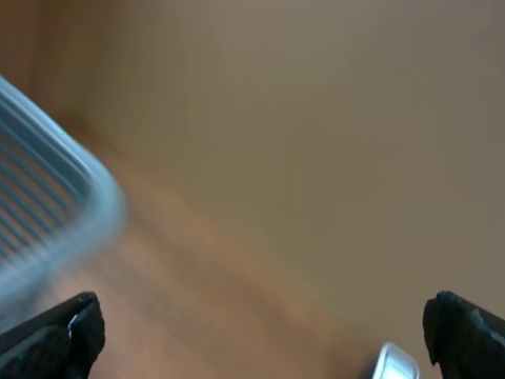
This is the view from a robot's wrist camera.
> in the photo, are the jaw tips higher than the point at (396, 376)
yes
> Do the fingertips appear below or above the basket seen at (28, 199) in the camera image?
below
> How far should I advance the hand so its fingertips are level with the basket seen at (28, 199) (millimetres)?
241 millimetres
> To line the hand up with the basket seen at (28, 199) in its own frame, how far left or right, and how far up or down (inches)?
left: 9.9 inches / down: 3.6 inches
